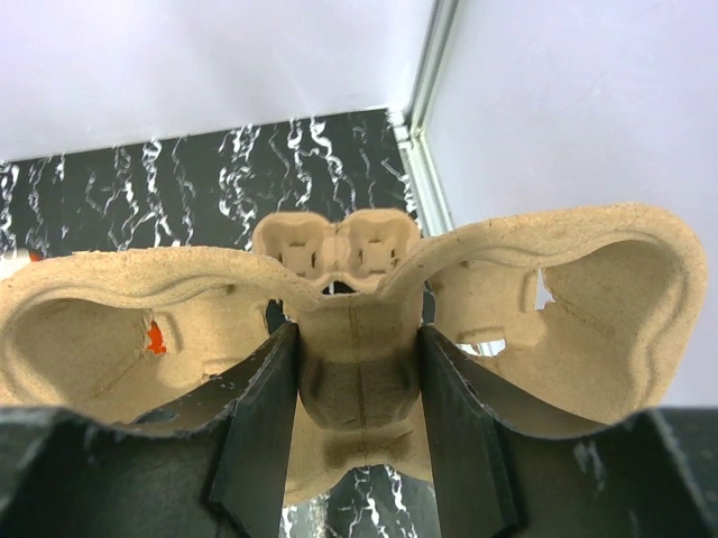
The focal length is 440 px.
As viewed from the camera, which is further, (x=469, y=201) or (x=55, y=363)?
(x=469, y=201)

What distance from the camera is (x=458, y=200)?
65.4cm

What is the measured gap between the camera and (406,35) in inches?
23.16

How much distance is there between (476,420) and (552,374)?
0.12 metres

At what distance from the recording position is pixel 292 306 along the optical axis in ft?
0.39

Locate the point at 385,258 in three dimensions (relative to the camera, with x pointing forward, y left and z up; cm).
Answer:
(60.3, -3.0, 2.1)

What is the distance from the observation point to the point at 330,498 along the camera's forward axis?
53.2 cm

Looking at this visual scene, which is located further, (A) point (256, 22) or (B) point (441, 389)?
(A) point (256, 22)

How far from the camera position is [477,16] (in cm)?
49.0

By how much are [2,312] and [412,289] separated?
0.343 ft

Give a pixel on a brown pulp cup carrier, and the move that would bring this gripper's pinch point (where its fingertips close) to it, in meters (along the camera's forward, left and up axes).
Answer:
(359, 336), offset (-0.026, -0.001, 0.002)

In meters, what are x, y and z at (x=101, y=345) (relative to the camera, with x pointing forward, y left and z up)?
(0.143, 0.086, -0.024)

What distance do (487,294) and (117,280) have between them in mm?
118

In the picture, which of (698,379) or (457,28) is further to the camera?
(457,28)

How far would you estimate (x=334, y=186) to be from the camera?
0.67 metres

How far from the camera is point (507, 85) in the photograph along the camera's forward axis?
1.503ft

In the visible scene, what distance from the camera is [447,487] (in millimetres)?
96

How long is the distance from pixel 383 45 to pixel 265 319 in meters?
0.55
